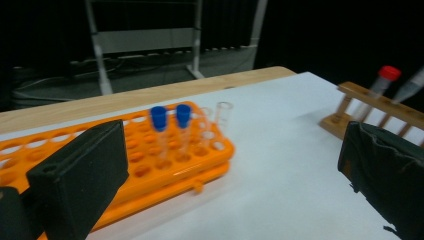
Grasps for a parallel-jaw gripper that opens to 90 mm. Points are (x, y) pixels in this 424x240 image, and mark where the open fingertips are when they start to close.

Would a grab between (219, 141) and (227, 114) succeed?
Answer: Yes

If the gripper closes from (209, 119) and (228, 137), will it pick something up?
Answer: Yes

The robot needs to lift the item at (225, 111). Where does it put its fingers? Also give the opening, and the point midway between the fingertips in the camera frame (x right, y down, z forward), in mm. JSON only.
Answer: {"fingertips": [[201, 116], [243, 137]], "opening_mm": 58, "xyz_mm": [11, 7, 251]}

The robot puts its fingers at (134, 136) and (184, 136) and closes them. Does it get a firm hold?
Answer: Yes

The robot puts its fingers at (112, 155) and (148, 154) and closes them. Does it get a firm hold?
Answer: No

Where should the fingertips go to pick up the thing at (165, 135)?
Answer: [[139, 135], [179, 136]]

